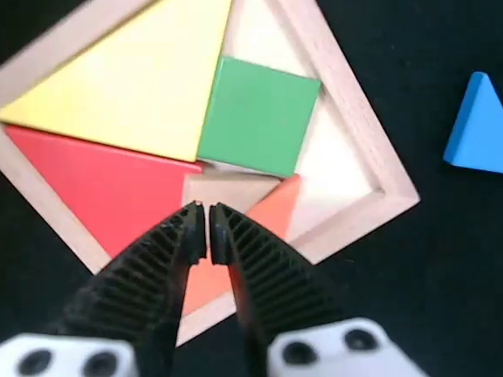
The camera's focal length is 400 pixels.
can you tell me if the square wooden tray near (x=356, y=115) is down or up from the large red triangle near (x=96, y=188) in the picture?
Up.
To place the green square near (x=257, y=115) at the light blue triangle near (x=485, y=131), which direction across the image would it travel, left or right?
Right.
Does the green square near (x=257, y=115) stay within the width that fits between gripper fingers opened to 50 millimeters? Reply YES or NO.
YES.
